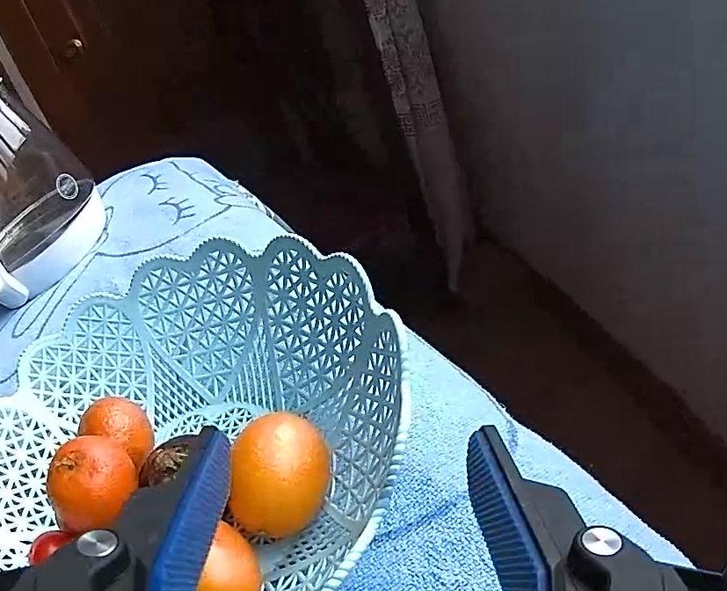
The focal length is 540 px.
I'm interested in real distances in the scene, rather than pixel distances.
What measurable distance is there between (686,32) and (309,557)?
57.7 cm

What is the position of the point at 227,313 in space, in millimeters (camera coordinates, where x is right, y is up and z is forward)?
(-65, -9, 254)

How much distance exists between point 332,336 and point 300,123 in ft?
3.75

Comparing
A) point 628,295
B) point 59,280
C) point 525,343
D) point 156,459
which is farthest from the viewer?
point 525,343

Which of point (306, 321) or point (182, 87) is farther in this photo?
point (182, 87)

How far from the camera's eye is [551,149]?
2.682ft

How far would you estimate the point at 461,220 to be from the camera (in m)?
1.20

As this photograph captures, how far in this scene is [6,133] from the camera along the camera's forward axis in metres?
0.37

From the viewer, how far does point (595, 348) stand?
993 millimetres

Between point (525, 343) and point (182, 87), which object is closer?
point (525, 343)

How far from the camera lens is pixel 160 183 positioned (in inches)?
19.33

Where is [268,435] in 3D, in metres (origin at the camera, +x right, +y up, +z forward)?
(-0.032, -0.047, 0.176)

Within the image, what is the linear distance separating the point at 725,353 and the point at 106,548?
768mm

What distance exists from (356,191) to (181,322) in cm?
103.8

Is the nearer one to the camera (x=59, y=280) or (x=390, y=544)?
(x=390, y=544)

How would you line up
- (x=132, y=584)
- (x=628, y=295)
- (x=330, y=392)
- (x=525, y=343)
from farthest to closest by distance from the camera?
(x=525, y=343), (x=628, y=295), (x=330, y=392), (x=132, y=584)

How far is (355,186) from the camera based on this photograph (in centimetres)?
126.9

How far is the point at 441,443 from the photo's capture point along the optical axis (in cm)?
19.0

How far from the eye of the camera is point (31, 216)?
39.7 cm

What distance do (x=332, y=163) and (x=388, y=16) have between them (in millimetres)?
424

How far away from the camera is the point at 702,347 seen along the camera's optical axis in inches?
26.21

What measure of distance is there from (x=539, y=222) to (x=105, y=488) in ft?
3.10

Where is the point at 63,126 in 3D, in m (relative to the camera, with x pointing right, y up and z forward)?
(-1.040, 0.597, 1.613)
